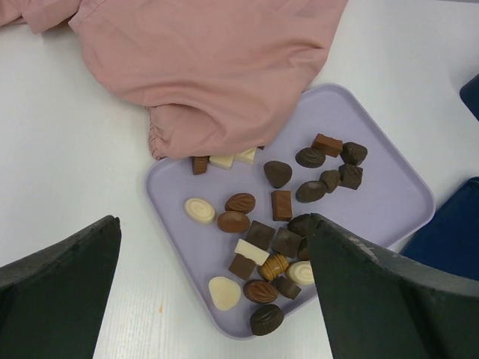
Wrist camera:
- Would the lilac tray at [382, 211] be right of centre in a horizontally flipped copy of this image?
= no
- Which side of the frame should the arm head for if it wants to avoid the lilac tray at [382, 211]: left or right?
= left
